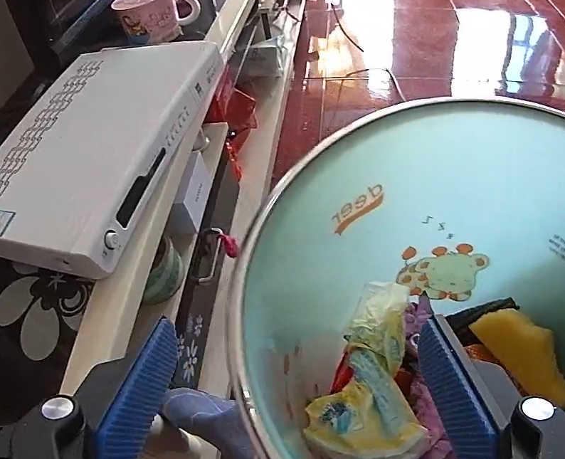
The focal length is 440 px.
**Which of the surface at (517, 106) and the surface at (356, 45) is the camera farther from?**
the surface at (356, 45)

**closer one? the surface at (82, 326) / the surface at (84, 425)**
the surface at (84, 425)

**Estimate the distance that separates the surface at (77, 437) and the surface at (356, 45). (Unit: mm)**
1526 mm

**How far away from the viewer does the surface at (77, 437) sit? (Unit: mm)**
70 mm

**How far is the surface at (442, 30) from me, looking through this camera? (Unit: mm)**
1425 mm

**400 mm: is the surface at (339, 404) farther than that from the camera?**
no

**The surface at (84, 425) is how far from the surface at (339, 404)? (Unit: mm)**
158 mm

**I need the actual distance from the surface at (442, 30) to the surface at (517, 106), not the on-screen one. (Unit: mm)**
1472 mm

